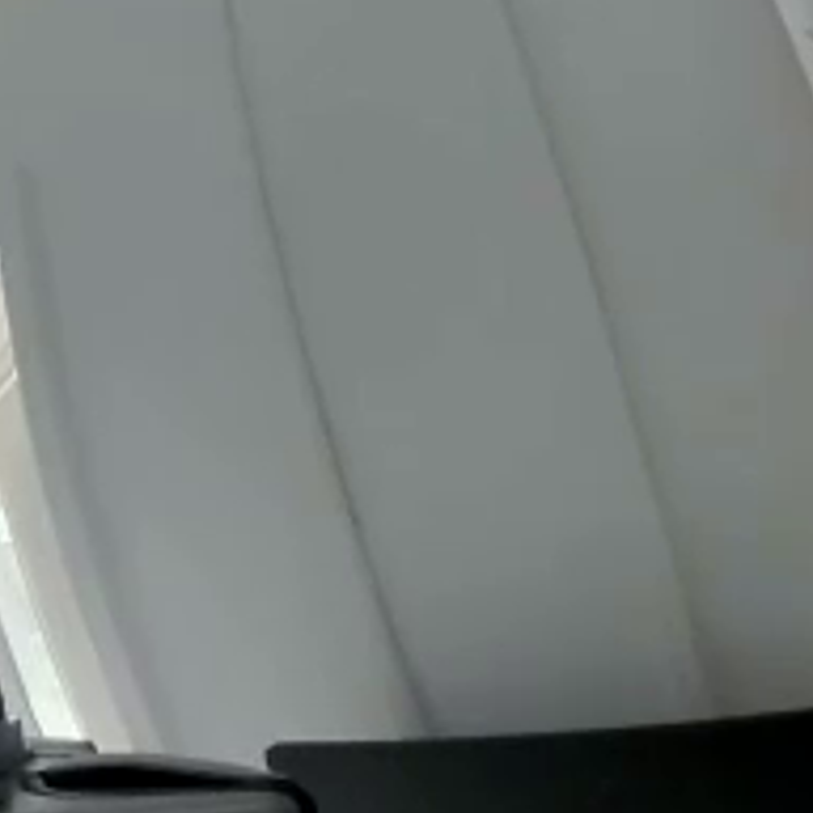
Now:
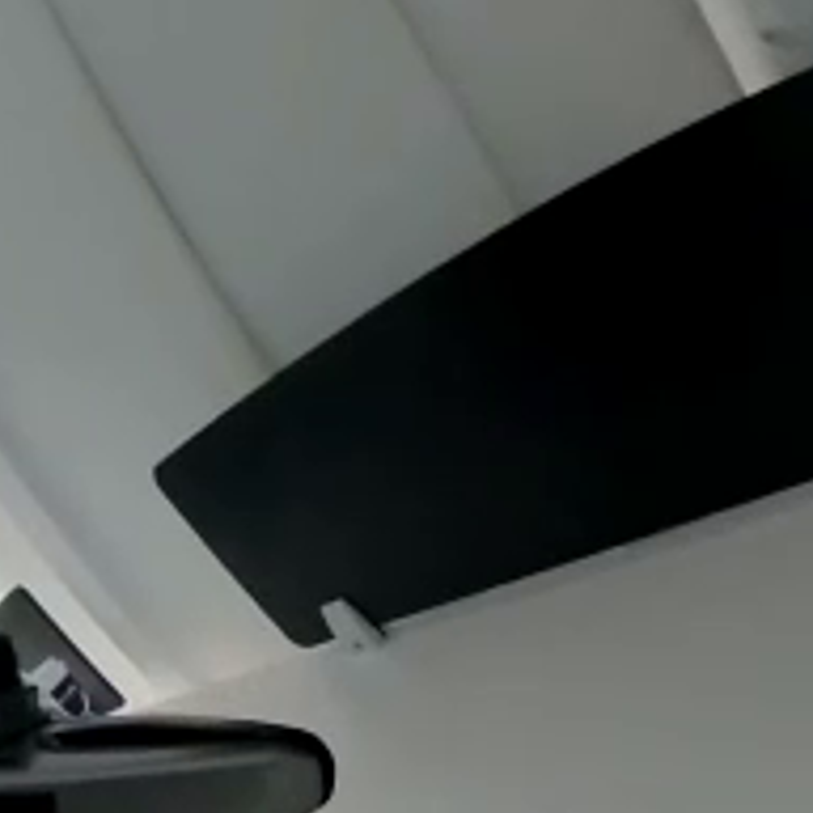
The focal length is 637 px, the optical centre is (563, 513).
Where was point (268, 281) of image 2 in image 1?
[427, 594]
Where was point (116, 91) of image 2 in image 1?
[322, 349]
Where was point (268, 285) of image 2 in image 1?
[426, 598]
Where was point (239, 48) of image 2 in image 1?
[457, 367]
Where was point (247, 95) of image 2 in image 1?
[454, 417]
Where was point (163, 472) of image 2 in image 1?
[270, 744]
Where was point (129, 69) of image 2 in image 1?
[340, 335]
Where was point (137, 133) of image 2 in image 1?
[332, 400]
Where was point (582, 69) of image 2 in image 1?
[798, 519]
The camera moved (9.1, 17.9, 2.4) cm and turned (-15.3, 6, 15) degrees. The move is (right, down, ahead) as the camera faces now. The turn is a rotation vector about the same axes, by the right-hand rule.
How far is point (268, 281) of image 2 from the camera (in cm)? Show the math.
In image 1: (427, 594)
Lens distortion: too large to triangulate
Depth: about 55.4 cm
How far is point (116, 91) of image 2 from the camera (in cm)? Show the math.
In image 1: (322, 349)
Lens distortion: too large to triangulate
Depth: about 47.4 cm
